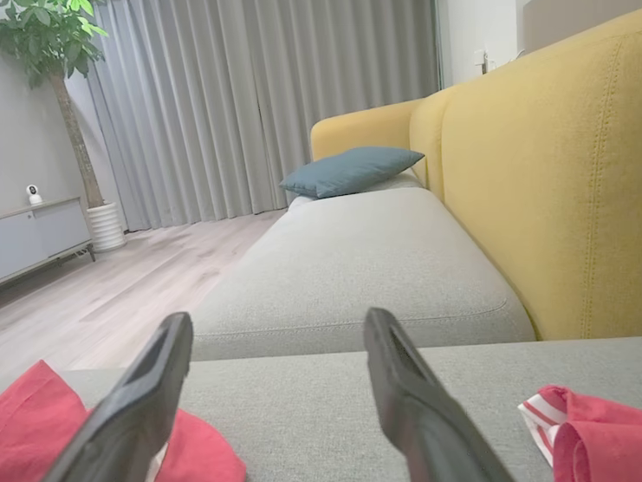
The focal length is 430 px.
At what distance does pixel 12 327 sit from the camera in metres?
1.858

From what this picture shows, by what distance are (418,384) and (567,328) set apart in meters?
0.583

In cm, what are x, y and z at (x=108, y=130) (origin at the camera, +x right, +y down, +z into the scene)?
(-198.7, -104.0, 392.8)

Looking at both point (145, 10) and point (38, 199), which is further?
point (145, 10)

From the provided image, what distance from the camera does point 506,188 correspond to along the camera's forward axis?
2.515 feet

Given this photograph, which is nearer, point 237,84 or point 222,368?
point 222,368

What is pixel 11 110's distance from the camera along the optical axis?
2941mm

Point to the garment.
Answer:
[38, 428]

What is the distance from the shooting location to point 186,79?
3.746 meters

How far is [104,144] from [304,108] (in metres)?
1.914

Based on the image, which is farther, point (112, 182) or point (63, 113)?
point (112, 182)

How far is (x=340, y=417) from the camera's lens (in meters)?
0.337

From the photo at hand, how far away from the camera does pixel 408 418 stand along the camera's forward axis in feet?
0.255

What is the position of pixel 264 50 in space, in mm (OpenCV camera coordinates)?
(-470, -1545, 3639)

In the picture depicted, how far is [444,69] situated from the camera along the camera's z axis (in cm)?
330.1

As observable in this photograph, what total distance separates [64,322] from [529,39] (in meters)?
2.176

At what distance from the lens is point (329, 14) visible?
11.606ft

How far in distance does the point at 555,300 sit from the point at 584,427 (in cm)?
40.5
